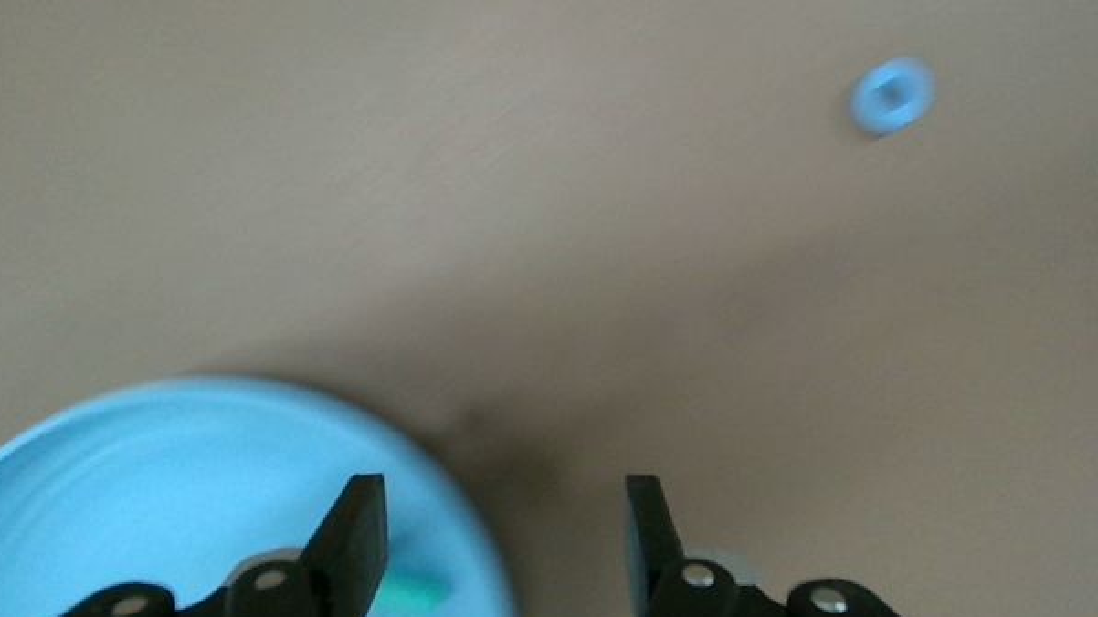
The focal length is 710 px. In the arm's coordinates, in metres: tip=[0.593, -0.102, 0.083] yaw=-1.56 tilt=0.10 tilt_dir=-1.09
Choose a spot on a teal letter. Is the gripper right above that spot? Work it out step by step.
Teal letter: at (413, 592)
Where the gripper would land: (496, 406)
Gap right in the picture ≈ -0.029 m
Gap up in the picture ≈ -0.056 m
Picture right, in the arm's axes = (cos(yaw), sin(yaw)) = (cos(-1.56), sin(-1.56)) = (0.011, -1.000)
Picture up, in the arm's axes = (-sin(yaw), cos(yaw)) = (1.000, 0.011)
Move = gap right × picture right + gap up × picture up = -0.029 × (0.011, -1.000) + (-0.056) × (1.000, 0.011) = (-0.056, 0.028) m
Target = tip + move = (0.593, -0.102) + (-0.056, 0.028) = (0.537, -0.074) m
Length of the move = √((-0.056)² + 0.028²) = 0.063 m
Lined up (within 0.02 m)? 0.063 ≥ 0.02, so no
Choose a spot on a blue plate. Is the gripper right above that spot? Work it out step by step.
Blue plate: at (143, 491)
Where the gripper would land: (496, 406)
Gap right in the picture ≈ -0.118 m
Gap up in the picture ≈ -0.022 m
Picture right, in the arm's axes = (cos(yaw), sin(yaw)) = (cos(-1.56), sin(-1.56)) = (0.011, -1.000)
Picture up, in the arm's axes = (-sin(yaw), cos(yaw)) = (1.000, 0.011)
Move = gap right × picture right + gap up × picture up = -0.118 × (0.011, -1.000) + (-0.022) × (1.000, 0.011) = (-0.023, 0.118) m
Target = tip + move = (0.593, -0.102) + (-0.023, 0.118) = (0.570, 0.016) m
Length of the move = √((-0.023)² + 0.118²) = 0.120 m
Lined up (within 0.02 m)? 0.120 ≥ 0.02, so no
